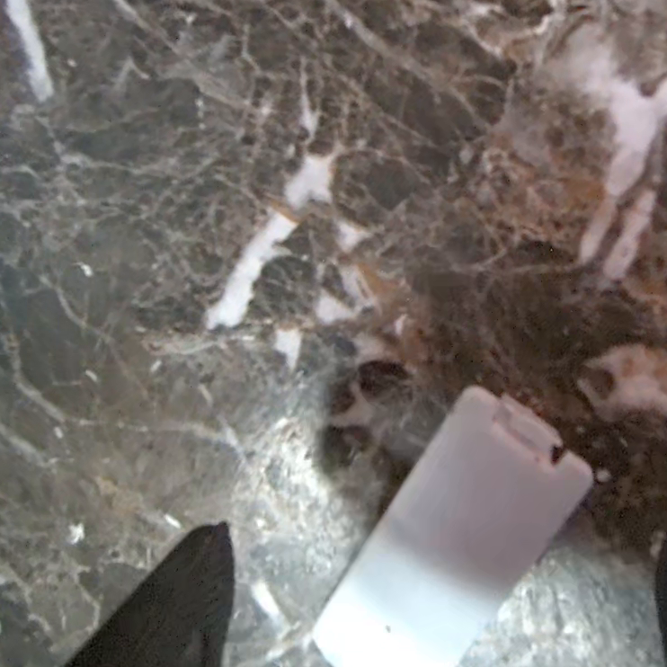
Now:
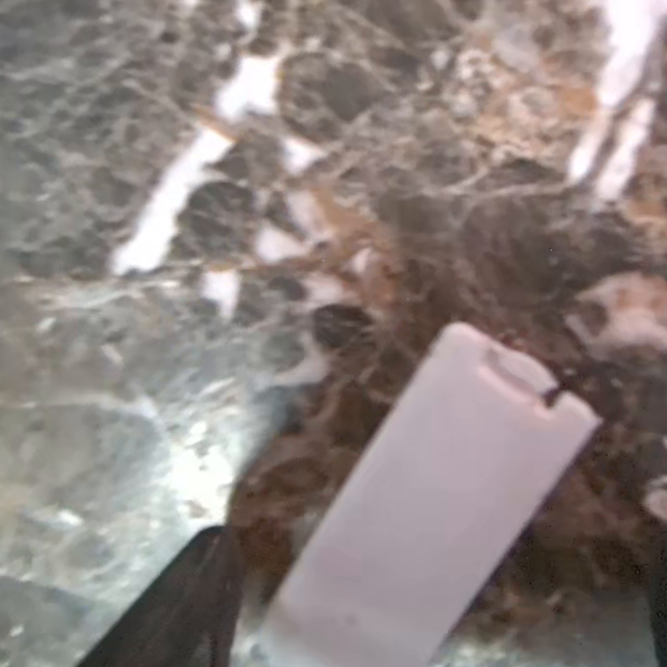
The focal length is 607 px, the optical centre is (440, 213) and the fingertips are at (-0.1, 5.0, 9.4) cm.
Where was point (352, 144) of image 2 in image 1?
[393, 227]
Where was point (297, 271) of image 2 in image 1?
[347, 332]
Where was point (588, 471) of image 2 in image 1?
[598, 520]
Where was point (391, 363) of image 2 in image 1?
[424, 413]
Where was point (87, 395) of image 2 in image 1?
[186, 424]
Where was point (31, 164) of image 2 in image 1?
[146, 239]
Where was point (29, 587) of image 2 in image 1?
[141, 573]
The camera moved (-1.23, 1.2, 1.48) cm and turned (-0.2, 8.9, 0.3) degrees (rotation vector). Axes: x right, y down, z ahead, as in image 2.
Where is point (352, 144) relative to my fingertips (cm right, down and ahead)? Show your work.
Same point in image 1: (393, 227)
Lens distortion: small
Without the rotation = (393, 227) rotated by (0.2, -8.9, -0.3) degrees = (296, 226)
Parallax in y = 226 - 144 = 82 px
Pixels from centre = 226 - 213 = 13 px
Depth = (focal length × move down - pixels from centre × move ahead) / parallax = (607 × 1.2 - 13 × 1.48) / 82 = (728.4 - 19.24) / 82 = 709.16 / 82 = 8.6 cm
Right of the camera = (x - centre x) × depth / focal length = (352 - 440) × 8.6 / 607 = -1.2 cm
Down from the camera = (y - centre y) × depth / focal length = (144 - 213) × 8.6 / 607 = -1.0 cm
Offset = (right, down, depth) - fingertips = (-1.2, -1.0, 8.6) - (-0.1, 5.0, 9.4) = (-1.1, -6.0, -0.8) cm
If I closed now, would that point be between the fingertips? no
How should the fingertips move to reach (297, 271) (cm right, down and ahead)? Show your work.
Same point in image 1: (347, 332)
Lens distortion: small, but non-square pixels can throw off triangulation
Depth by eye ≈ 9.4 cm
Right of the camera = (x - centre x) × depth / focal length = (297 - 440) × 9.4 / 607 = -2.2 cm
Down from the camera = (y - centre y) × depth / focal length = (271 - 213) × 9.4 / 607 = 0.9 cm
Offset = (right, down, depth) - fingertips = (-2.2, 0.9, 9.4) - (-0.1, 5.0, 9.4) = (-2.1, -4.1, 0.0) cm
If I closed now, would that point be between the fingertips? no
